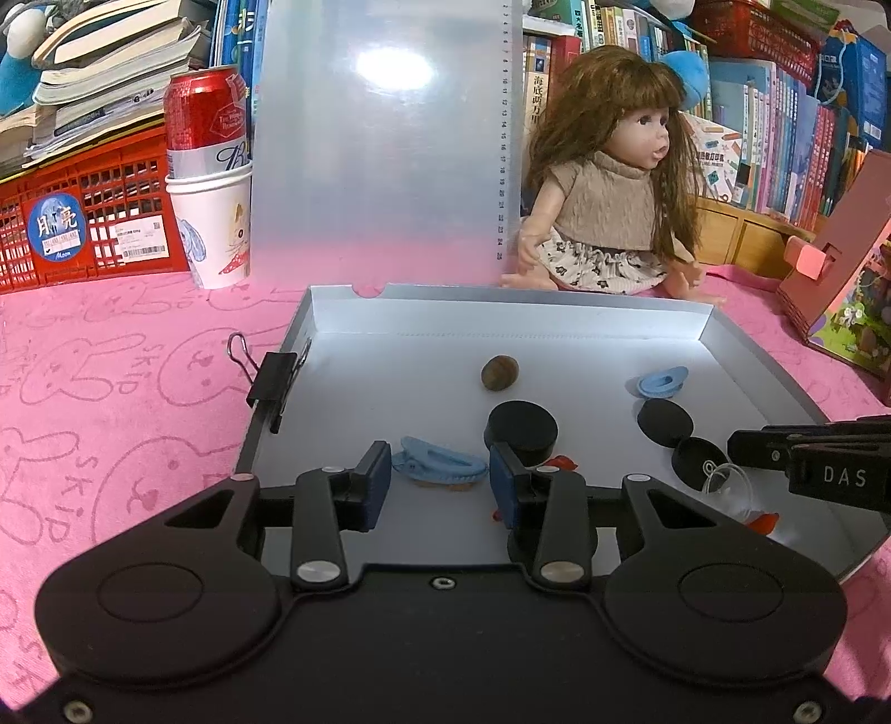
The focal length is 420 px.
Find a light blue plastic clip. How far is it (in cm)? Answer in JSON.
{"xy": [439, 467], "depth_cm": 16.5}
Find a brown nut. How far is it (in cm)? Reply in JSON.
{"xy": [499, 373], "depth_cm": 21.7}
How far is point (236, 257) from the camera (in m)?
0.308
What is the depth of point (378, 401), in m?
0.204
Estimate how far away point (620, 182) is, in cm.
31.4
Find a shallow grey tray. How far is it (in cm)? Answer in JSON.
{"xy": [557, 312], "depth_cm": 26.3}
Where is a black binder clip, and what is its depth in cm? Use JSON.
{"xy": [273, 385], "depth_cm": 16.3}
